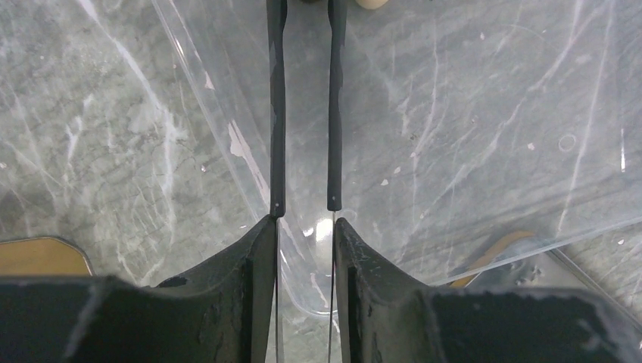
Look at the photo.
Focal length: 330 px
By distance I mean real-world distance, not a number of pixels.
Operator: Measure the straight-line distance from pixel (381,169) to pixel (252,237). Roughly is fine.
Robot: 112mm
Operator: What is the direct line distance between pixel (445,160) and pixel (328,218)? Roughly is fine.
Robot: 81mm
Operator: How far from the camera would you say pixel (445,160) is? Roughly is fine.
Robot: 202mm
